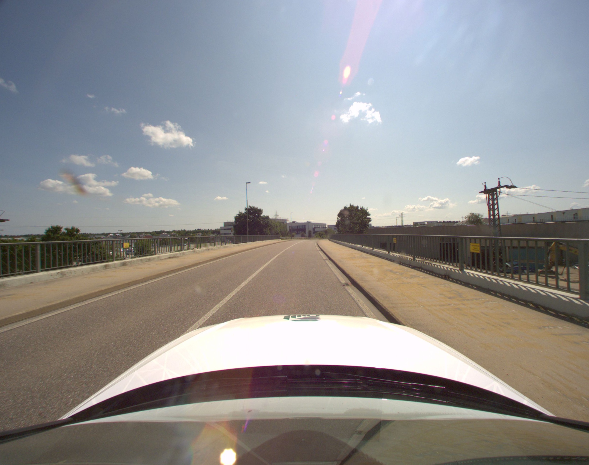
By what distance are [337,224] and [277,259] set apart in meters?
42.7

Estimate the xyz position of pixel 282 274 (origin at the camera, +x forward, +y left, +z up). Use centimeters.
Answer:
(801, 59, -154)

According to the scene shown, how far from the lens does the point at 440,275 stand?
6241mm

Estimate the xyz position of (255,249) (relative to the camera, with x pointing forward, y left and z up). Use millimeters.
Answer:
(21053, 4070, -1692)

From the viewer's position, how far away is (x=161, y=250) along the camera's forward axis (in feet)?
39.5

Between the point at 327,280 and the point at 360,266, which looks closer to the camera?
the point at 327,280

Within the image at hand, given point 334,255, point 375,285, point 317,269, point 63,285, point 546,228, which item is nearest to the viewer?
point 375,285

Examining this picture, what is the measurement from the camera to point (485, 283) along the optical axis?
4803 millimetres

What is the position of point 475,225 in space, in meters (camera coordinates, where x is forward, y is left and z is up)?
(57.07, -45.85, 1.58)

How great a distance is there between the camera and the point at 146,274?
735cm

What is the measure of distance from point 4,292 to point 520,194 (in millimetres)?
31400

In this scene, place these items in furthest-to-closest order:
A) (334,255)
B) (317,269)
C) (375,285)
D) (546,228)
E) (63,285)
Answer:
(546,228) → (334,255) → (317,269) → (63,285) → (375,285)

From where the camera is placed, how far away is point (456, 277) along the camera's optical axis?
5.67 metres

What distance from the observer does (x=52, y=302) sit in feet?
14.7

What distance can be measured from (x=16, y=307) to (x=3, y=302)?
76cm

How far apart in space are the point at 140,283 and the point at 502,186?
2454 centimetres

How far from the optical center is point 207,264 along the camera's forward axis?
1067 centimetres

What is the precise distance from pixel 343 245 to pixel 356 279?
52.0 feet

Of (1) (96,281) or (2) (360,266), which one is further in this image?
(2) (360,266)

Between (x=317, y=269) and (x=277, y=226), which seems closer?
(x=317, y=269)

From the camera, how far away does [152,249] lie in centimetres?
1136

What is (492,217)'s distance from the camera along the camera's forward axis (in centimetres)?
1856

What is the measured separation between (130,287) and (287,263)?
248 inches
